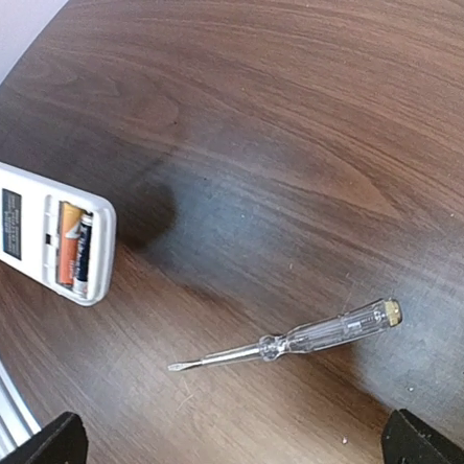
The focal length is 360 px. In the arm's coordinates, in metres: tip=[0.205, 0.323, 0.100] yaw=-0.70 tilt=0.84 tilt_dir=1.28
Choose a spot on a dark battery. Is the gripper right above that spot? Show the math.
Dark battery: pixel (79, 287)
Going straight down, the gripper lands at: (305, 405)
Gap right in the picture ≈ -0.088 m
Gap up in the picture ≈ 0.057 m
Picture right, in the arm's axes = (cos(yaw), sin(yaw)) = (cos(-0.70), sin(-0.70)) = (0.765, -0.644)
Picture up, in the arm's axes = (-sin(yaw), cos(yaw)) = (0.644, 0.765)
Move = gap right × picture right + gap up × picture up = -0.088 × (0.765, -0.644) + 0.057 × (0.644, 0.765) = (-0.031, 0.100) m
New position = tip + move = (0.205, 0.323) + (-0.031, 0.100) = (0.174, 0.423) m
Distance to move = √((-0.031)² + 0.100²) = 0.105 m
Lined up (within 0.02 m)? 0.105 ≥ 0.02, so no
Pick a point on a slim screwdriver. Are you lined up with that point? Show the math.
Slim screwdriver: pixel (372, 319)
Going straight down, the gripper lands at: (305, 405)
Gap right in the picture ≈ 0.038 m
Gap up in the picture ≈ 0.041 m
Picture right, in the arm's axes = (cos(yaw), sin(yaw)) = (cos(-0.70), sin(-0.70)) = (0.765, -0.644)
Picture up, in the arm's axes = (-sin(yaw), cos(yaw)) = (0.644, 0.765)
Move = gap right × picture right + gap up × picture up = 0.038 × (0.765, -0.644) + 0.041 × (0.644, 0.765) = (0.055, 0.007) m
New position = tip + move = (0.205, 0.323) + (0.055, 0.007) = (0.260, 0.330) m
Distance to move = √(0.055² + 0.007²) = 0.055 m
Lined up (within 0.02 m)? 0.055 ≥ 0.02, so no
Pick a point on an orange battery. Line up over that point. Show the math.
Orange battery: pixel (70, 213)
Going straight down, the gripper lands at: (305, 405)
Gap right in the picture ≈ -0.079 m
Gap up in the picture ≈ 0.086 m
Picture right, in the arm's axes = (cos(yaw), sin(yaw)) = (cos(-0.70), sin(-0.70)) = (0.765, -0.644)
Picture up, in the arm's axes = (-sin(yaw), cos(yaw)) = (0.644, 0.765)
Move = gap right × picture right + gap up × picture up = -0.079 × (0.765, -0.644) + 0.086 × (0.644, 0.765) = (-0.005, 0.117) m
New position = tip + move = (0.205, 0.323) + (-0.005, 0.117) = (0.200, 0.440) m
Distance to move = √((-0.005)² + 0.117²) = 0.117 m
Lined up before the move (within 0.02 m)? 0.117 ≥ 0.02, so no
